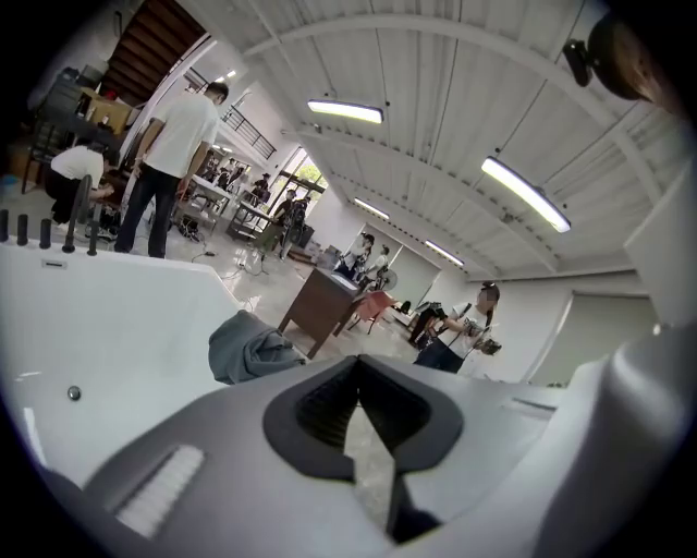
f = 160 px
How far off is the grey cloth at pixel column 254, row 347 from whoever took this picture? In m, please. Just the number.

0.47

Assess if the point at column 206, row 263 is at a larger distance from the camera than the point at column 295, row 294. Reply YES or NO.

NO

I want to know how far the point at column 321, row 137 is from the camera. In m, please. Just the number.

2.48

How far does the grey cloth at pixel column 254, row 347 sit from the point at column 440, row 205? In m, please. Just the number.

3.60

Range to the point at column 440, row 205? In m, please. Just the number.

2.89

